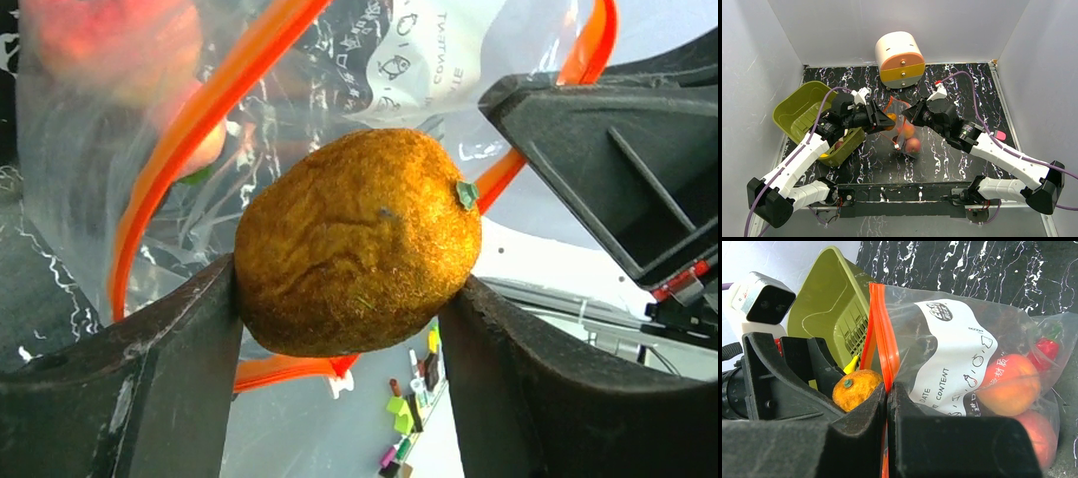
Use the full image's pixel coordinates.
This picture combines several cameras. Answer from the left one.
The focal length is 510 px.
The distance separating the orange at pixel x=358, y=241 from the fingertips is 1.7 inches.
